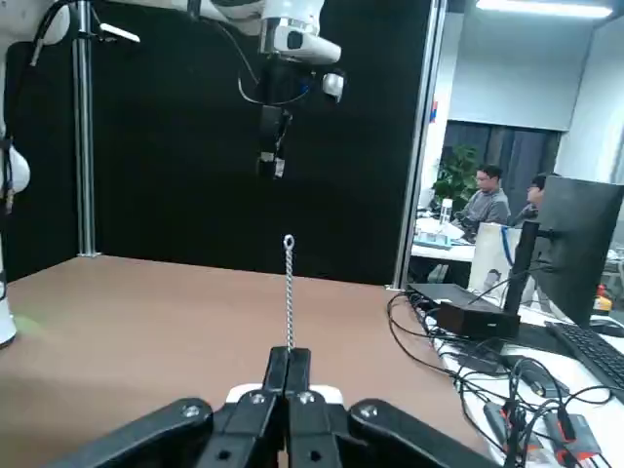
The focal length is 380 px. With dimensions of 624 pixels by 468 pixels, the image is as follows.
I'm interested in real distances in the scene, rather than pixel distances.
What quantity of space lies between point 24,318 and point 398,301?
1.03 meters

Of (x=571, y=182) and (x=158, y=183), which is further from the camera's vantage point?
(x=158, y=183)

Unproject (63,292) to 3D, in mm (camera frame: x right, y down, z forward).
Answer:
(-710, 160, 1066)

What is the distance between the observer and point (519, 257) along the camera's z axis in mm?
1074

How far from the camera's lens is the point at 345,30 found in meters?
1.22

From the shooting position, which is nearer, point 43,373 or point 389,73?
point 43,373

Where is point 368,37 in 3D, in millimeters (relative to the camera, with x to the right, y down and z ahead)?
(176, -640, 1211)

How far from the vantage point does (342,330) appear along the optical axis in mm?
1006

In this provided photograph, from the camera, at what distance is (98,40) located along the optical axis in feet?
4.11

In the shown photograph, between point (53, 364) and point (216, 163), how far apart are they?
0.81m

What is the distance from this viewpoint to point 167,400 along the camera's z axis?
2.165ft

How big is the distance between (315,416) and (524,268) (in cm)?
113.4

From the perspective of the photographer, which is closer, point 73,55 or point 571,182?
point 571,182

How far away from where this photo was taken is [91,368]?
2.396ft

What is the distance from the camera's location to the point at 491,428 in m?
0.66

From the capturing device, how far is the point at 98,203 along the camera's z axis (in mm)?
1392

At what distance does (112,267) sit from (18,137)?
480 mm
